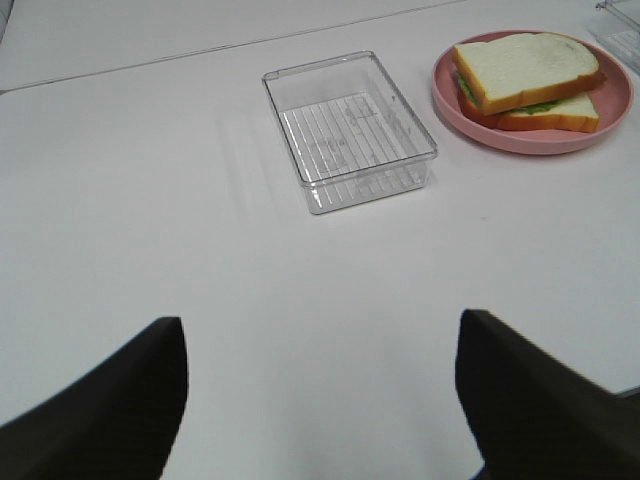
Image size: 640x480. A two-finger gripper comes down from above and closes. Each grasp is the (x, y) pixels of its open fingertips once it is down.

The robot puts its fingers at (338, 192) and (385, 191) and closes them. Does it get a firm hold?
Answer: No

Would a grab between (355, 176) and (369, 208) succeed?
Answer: Yes

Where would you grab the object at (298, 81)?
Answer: [[367, 109], [415, 105]]

